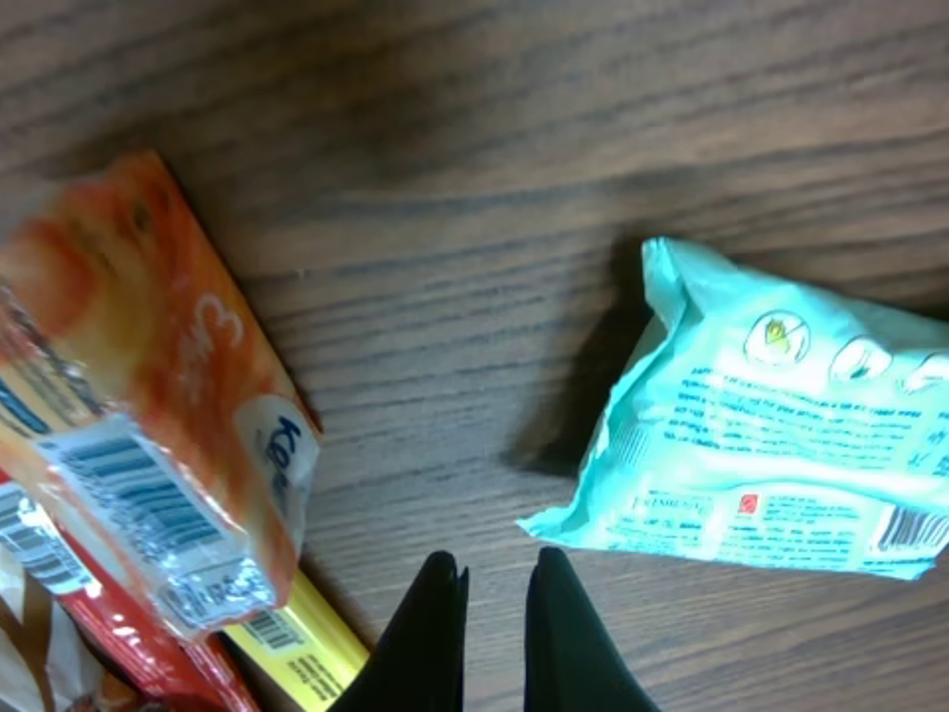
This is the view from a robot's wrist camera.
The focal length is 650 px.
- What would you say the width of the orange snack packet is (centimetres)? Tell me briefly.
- It's about 5.3 centimetres across.
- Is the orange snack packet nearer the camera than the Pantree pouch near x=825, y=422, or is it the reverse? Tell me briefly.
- The orange snack packet is in front.
